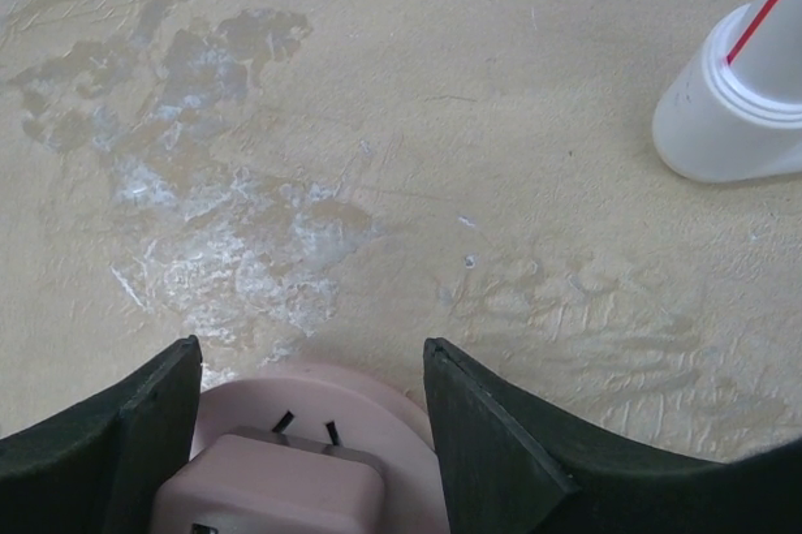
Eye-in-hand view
- distance, fingertips to the plug: 46mm
